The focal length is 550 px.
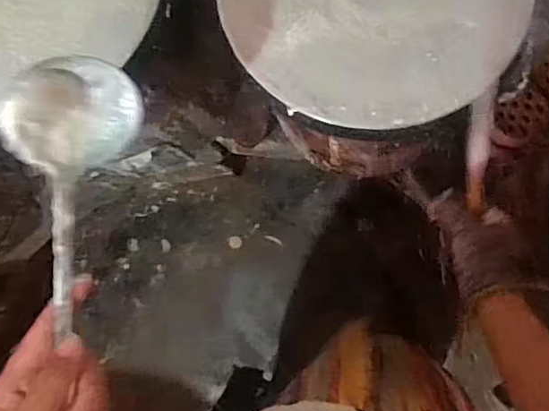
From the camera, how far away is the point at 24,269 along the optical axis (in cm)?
144.2

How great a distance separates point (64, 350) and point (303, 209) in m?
1.153

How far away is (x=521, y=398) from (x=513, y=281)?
0.125 meters

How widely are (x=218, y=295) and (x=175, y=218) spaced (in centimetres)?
24.7

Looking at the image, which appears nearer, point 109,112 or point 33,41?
point 109,112

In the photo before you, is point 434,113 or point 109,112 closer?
point 109,112

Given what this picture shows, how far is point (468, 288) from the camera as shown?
1.797ft

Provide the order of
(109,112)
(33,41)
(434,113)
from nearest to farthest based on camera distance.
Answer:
(109,112) → (434,113) → (33,41)

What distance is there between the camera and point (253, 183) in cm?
154.5

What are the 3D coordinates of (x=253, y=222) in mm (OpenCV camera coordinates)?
(-47, 37, 1570)

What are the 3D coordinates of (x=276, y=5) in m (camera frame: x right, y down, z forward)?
(0.004, -0.243, 0.643)

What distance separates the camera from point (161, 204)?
1589 millimetres

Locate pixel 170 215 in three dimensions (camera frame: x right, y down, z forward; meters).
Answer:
(-0.278, 0.015, 1.596)

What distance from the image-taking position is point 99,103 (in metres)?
0.445

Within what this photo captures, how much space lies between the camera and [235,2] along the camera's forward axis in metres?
0.655

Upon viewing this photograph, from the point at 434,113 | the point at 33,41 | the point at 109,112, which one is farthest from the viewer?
the point at 33,41

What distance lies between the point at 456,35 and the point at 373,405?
0.416 metres

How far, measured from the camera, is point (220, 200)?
5.166 feet

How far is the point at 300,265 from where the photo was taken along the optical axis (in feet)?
5.093

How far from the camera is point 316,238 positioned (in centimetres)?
153.8

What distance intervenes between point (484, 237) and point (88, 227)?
1225 millimetres

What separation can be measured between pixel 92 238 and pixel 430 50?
1.181 metres
